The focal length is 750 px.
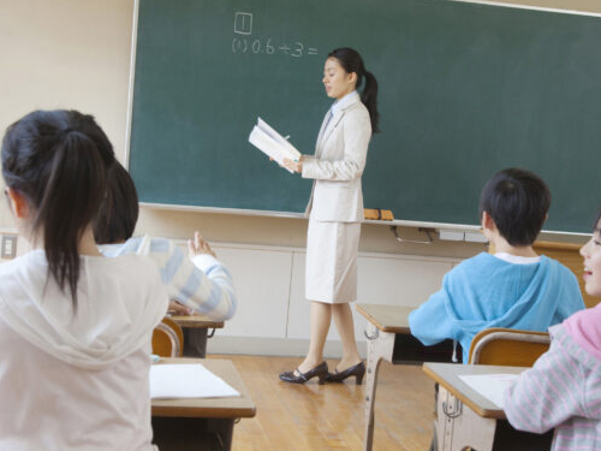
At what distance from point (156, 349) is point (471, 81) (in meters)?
3.36

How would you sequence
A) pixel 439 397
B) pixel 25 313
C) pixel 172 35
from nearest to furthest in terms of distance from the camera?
pixel 25 313
pixel 439 397
pixel 172 35

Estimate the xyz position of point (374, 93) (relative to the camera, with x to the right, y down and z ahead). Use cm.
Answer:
(42, -74, 422)

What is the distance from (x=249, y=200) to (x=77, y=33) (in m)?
1.44

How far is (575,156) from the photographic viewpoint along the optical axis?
487 cm

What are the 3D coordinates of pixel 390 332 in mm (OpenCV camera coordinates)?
(293, 350, 2448)

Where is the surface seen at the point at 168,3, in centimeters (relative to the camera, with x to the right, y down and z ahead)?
(-77, -130, 442)

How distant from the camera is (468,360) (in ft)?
6.99

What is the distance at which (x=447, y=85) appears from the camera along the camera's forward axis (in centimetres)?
476

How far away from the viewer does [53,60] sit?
4546 mm

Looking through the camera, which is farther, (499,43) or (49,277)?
(499,43)

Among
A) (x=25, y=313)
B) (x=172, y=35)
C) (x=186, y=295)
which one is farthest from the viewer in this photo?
(x=172, y=35)

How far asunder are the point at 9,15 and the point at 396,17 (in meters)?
2.32

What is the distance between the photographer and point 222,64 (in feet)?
14.8

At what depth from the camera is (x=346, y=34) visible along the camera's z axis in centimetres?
463

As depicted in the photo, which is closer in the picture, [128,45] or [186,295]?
[186,295]

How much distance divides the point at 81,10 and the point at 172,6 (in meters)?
0.58

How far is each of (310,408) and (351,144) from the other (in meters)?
1.42

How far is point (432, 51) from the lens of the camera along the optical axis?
4.72 m

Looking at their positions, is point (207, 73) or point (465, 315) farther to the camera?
point (207, 73)

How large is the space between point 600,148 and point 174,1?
2.86m

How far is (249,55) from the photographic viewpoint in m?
4.54

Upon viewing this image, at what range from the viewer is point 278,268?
484 centimetres
